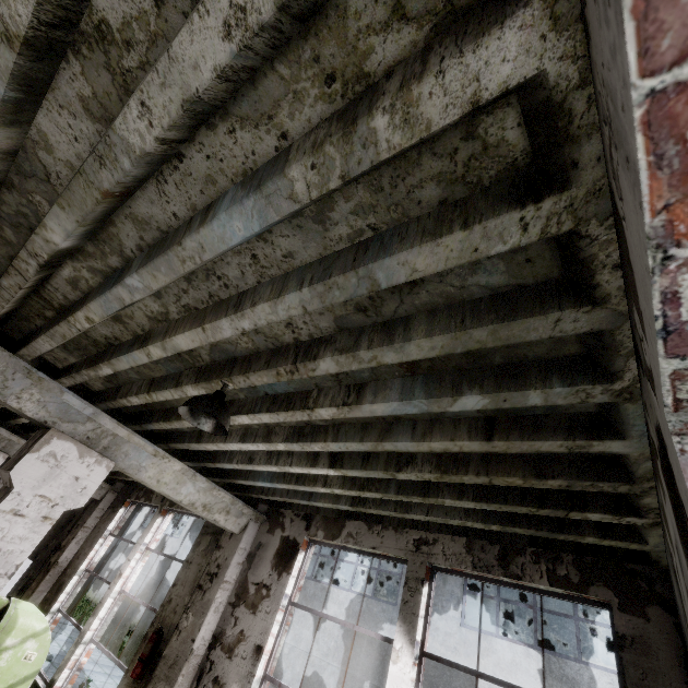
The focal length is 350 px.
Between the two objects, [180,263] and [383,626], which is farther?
[383,626]

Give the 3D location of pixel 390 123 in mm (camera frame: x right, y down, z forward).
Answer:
(157, -744, 1188)

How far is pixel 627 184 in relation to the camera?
739 millimetres

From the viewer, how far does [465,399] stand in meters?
2.15

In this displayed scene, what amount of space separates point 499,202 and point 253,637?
5747 millimetres

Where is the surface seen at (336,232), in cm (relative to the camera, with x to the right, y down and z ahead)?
(-4, -56, 176)

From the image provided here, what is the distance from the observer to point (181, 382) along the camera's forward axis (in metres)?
3.40

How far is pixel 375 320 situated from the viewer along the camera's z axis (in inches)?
84.0

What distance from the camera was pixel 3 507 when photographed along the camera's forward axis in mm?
3511

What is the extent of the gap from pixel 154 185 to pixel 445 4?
1584 millimetres

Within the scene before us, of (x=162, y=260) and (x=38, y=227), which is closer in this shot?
(x=162, y=260)

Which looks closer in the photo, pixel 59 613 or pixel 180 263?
pixel 180 263

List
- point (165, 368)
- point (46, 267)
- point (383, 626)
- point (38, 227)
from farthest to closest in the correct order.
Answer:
point (383, 626)
point (165, 368)
point (46, 267)
point (38, 227)

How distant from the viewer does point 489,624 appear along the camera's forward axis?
78.3 ft

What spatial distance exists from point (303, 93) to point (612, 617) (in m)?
4.53

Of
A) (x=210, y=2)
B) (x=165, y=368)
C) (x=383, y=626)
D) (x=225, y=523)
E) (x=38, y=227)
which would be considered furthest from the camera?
(x=383, y=626)

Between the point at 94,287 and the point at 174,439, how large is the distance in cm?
285

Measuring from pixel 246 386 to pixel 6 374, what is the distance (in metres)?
2.91

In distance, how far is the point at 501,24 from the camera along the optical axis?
938 mm

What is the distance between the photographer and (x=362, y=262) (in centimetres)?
167

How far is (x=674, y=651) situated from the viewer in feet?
8.79

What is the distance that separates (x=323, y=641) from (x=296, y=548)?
12.0 m

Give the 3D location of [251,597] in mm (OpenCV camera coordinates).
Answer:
(-1326, 3654, 4993)
